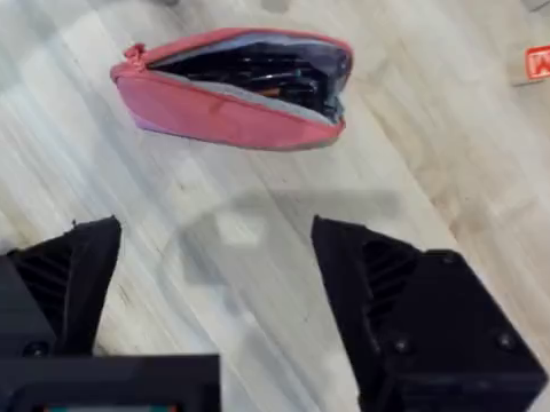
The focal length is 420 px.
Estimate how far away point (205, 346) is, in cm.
47.6
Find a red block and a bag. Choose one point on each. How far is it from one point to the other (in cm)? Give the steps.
Red block: at (542, 63), depth ≈ 39.7 cm
Bag: at (220, 109), depth ≈ 38.1 cm
Offset in the image plane ≈ 30.9 cm
Depth offset = 39.7 - 38.1 = 1.6 cm
Straight-line distance = √(offset in the image plane² + depth offset²) = √(30.9² + 1.6²) = 30.9 cm
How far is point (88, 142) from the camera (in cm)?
47.0
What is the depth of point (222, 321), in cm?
47.2
